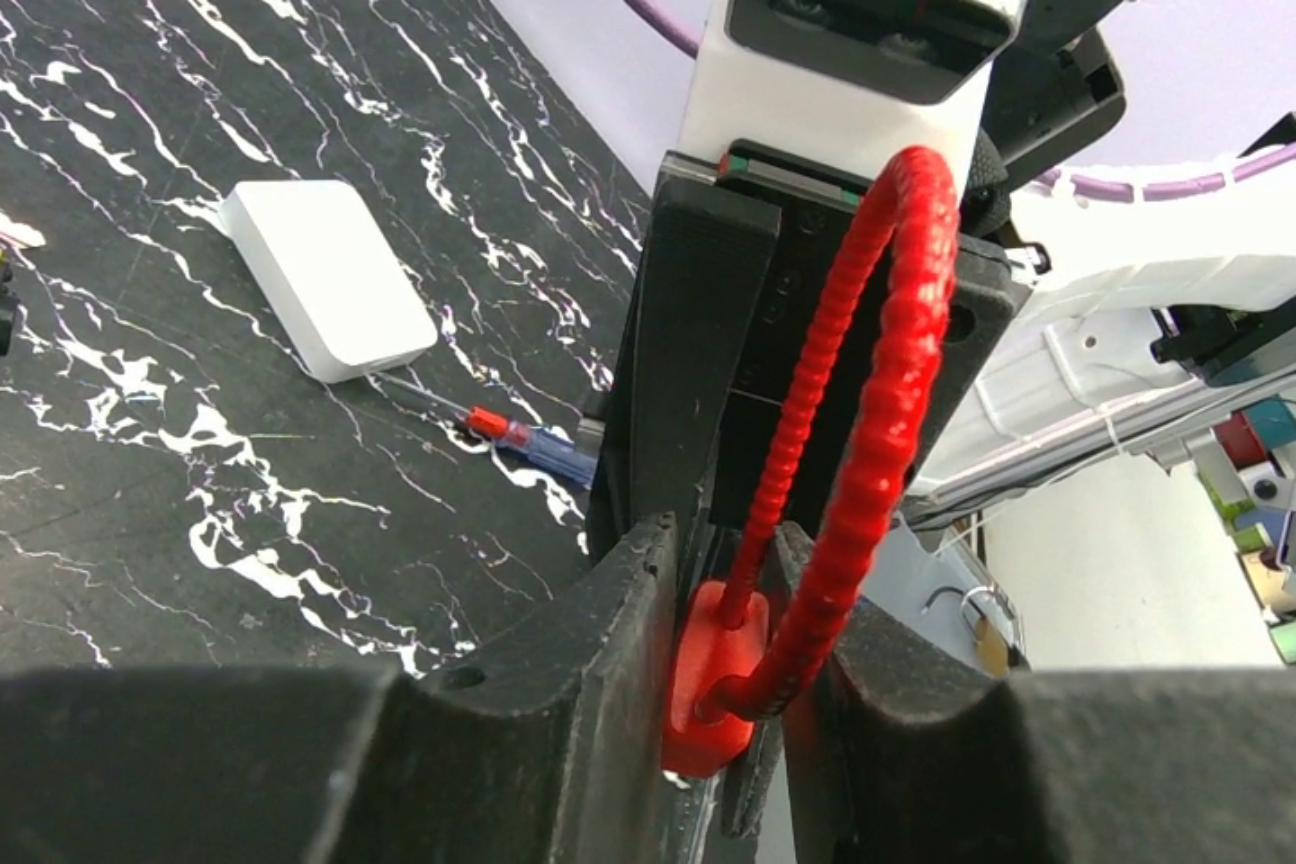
length the white box please -> 10.8 centimetres
What's the depth of the screwdriver in this frame? -> 46.8 centimetres
camera to the white box distance pls -> 39.3 centimetres
